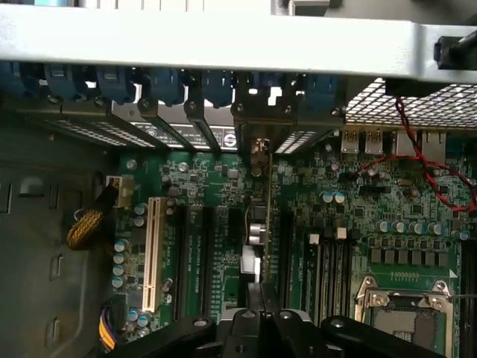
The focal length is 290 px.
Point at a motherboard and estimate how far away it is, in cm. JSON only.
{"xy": [363, 247], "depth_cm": 23.1}
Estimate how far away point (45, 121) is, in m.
0.141
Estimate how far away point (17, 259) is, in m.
0.144
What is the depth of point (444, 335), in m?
0.226
